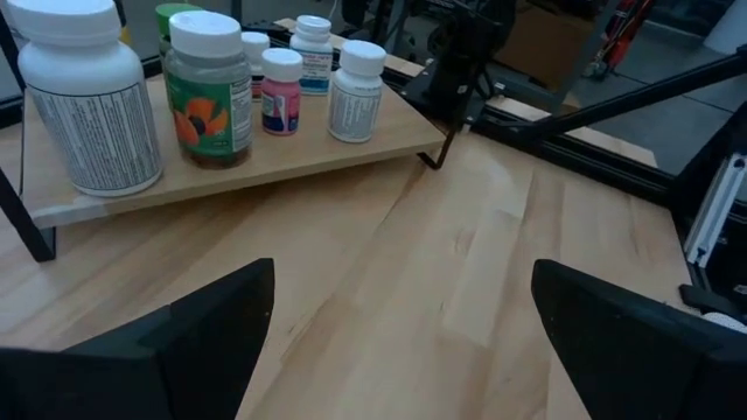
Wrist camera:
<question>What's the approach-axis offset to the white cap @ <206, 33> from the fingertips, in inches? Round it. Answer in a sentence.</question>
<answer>The remaining forward travel before the fingers are even with the white cap @ <206, 33> is 7 inches.</answer>
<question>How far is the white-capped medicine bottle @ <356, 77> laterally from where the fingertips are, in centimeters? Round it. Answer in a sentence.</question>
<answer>I need to move sideways to line up with the white-capped medicine bottle @ <356, 77>, and the move is 3 centimeters left.</answer>
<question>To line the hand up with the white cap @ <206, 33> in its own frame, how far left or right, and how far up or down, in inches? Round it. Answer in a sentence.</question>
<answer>The sideways and vertical offset from the gripper's axis to the white cap @ <206, 33> is 5 inches left and 3 inches up.</answer>
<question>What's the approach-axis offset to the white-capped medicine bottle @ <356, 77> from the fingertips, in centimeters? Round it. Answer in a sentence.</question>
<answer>The gripper's remaining advance to be level with the white-capped medicine bottle @ <356, 77> is 29 centimeters.</answer>
